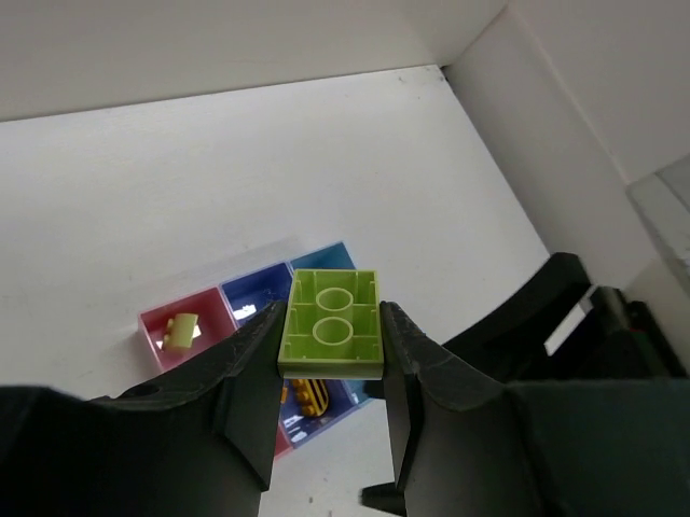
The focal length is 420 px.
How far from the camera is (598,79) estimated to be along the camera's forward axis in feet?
2.12

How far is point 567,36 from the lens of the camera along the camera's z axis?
2.167 feet

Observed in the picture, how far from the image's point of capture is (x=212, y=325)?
43.7 centimetres

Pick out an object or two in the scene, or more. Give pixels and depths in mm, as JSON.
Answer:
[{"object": "yellow-green brick", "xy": [329, 323], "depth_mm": 139}]

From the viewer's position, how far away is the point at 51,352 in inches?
14.86

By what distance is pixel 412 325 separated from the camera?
4.58 inches

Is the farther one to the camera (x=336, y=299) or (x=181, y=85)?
(x=181, y=85)

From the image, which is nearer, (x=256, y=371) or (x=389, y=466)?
(x=256, y=371)

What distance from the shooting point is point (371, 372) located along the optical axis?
127mm

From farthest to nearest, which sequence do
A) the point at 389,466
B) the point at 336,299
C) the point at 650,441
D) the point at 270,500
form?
1. the point at 389,466
2. the point at 270,500
3. the point at 336,299
4. the point at 650,441

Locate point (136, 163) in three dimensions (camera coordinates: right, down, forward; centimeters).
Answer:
(-23.8, -11.4, 47.1)

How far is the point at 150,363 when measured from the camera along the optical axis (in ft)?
1.35

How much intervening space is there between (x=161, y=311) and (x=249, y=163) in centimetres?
23.9

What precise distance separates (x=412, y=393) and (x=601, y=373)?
127 mm

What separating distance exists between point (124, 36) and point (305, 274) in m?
0.39

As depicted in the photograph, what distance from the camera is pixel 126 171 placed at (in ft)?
1.52

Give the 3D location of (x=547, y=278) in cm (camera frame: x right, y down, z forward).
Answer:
(8.6, 0.6, 18.2)

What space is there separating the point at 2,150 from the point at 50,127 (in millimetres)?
50
